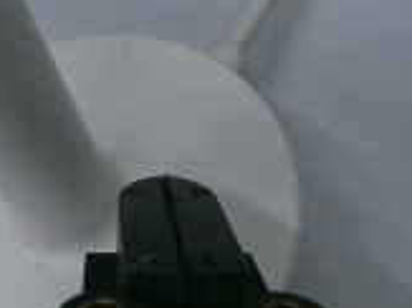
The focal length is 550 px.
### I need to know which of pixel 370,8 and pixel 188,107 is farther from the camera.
pixel 370,8

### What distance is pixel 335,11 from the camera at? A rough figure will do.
~7 inches

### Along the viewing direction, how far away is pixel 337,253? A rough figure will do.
~6 inches

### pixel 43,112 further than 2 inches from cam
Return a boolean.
true

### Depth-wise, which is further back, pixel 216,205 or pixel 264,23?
pixel 264,23

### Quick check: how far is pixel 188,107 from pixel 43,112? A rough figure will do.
~2 inches

